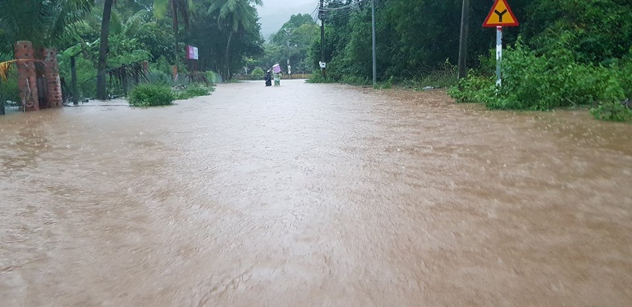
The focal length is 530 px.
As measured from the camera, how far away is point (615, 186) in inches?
167

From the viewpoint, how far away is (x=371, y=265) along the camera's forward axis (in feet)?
9.25

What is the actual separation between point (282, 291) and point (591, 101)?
9.38 meters

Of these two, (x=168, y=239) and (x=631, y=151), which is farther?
(x=631, y=151)

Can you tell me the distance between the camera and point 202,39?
55.0m

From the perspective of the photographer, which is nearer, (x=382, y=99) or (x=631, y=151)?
(x=631, y=151)

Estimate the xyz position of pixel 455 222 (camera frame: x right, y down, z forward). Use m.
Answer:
(0.93, 0.46, 3.48)

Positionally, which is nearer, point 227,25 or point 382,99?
point 382,99

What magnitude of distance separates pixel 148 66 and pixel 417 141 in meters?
19.2

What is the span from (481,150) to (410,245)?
10.7ft

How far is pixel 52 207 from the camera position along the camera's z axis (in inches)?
162

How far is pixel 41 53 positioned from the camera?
47.9 feet

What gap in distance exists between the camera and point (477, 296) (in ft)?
7.97

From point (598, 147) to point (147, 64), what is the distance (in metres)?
20.2

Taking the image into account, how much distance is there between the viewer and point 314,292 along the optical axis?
2510 millimetres

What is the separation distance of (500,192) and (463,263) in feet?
5.18

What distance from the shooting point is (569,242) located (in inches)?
121

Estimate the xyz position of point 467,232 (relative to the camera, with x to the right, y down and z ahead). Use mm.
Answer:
(944, 492, 3287)

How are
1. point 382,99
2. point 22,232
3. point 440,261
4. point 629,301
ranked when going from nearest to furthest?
1. point 629,301
2. point 440,261
3. point 22,232
4. point 382,99

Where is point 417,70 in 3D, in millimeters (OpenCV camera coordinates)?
(5017, -4102, 26109)

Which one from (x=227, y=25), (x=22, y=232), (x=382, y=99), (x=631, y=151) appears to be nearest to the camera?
(x=22, y=232)

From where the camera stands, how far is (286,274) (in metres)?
2.73

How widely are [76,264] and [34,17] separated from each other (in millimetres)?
13801
